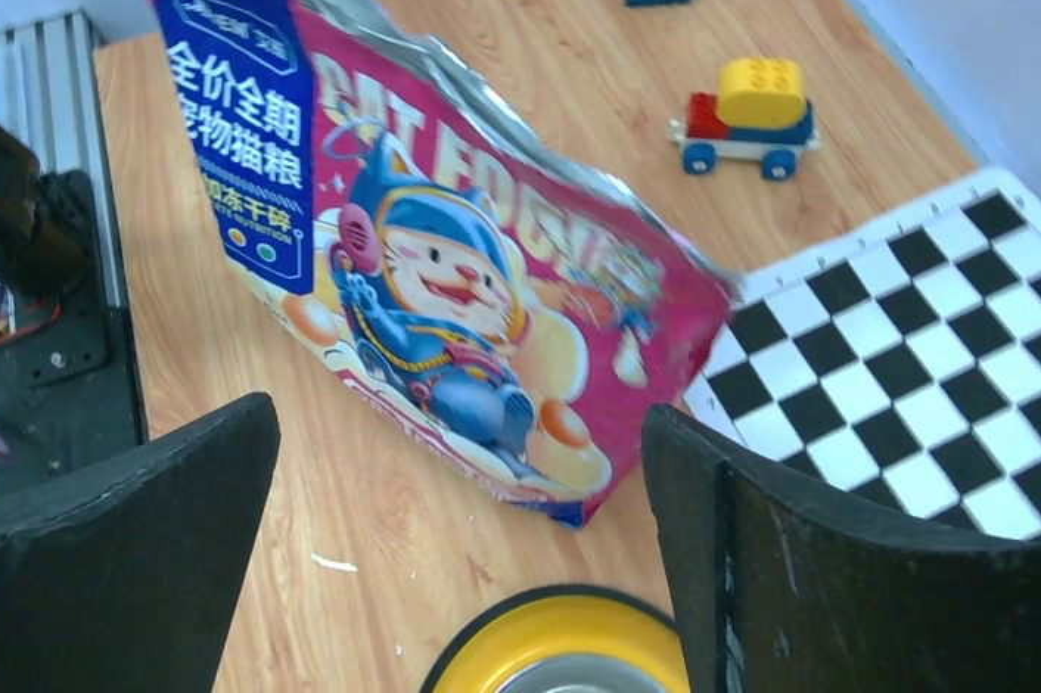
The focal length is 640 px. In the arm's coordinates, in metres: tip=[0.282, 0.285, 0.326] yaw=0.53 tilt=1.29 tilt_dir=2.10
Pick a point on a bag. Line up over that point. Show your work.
Bag: pixel (481, 280)
Where the gripper would land: (487, 545)
Gap right in the image ~ 0.004 m
Gap up in the image ~ 0.084 m
Image right, in the arm's axes = (cos(yaw), sin(yaw)) = (cos(0.53), sin(0.53)) = (0.863, 0.506)
Image up, in the arm's axes = (-sin(yaw), cos(yaw)) = (-0.506, 0.863)
Move = gap right * image right + gap up * image up = 0.004 * (0.863, 0.506) + 0.084 * (-0.506, 0.863) = (-0.039, 0.075) m
Goal = tip + move = (0.282, 0.285) + (-0.039, 0.075) = (0.243, 0.360) m
Length of the move = sqrt((-0.039)**2 + 0.075**2) = 0.085 m
Lined up already (within 0.02 m)? 0.085 >= 0.02, so no
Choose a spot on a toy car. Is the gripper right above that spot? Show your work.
Toy car: pixel (751, 121)
Where the gripper would land: (487, 545)
Gap right in the image ~ 0.209 m
Gap up in the image ~ 0.304 m
Image right, in the arm's axes = (cos(yaw), sin(yaw)) = (cos(0.53), sin(0.53)) = (0.863, 0.506)
Image up, in the arm's axes = (-sin(yaw), cos(yaw)) = (-0.506, 0.863)
Move = gap right * image right + gap up * image up = 0.209 * (0.863, 0.506) + 0.304 * (-0.506, 0.863) = (0.027, 0.368) m
Goal = tip + move = (0.282, 0.285) + (0.027, 0.368) = (0.309, 0.653) m
Length of the move = sqrt(0.027**2 + 0.368**2) = 0.369 m
Lined up (within 0.02 m)? 0.369 >= 0.02, so no
